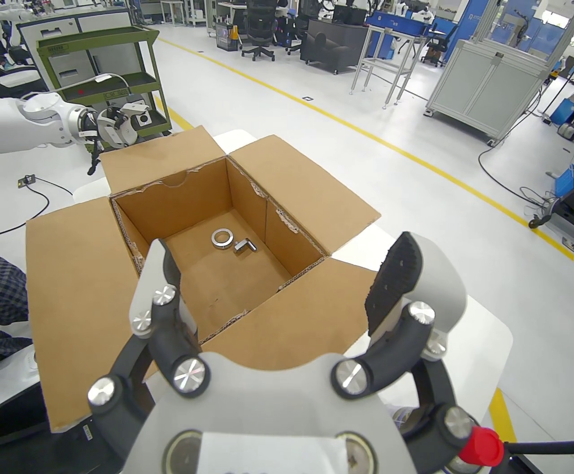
From the camera, how far is the spot at (342, 122)? [cm]
231.4
How far away from the viewer does the small L-shaped bracket seen at (243, 245) sit? [cm]
47.0
Who is nearer to the camera, the open box seen at (250, 197) or the spot at (355, 52)?
open box seen at (250, 197)
What depth would a depth sensor at the camera report for the spot at (259, 156)? [cm]
43.9
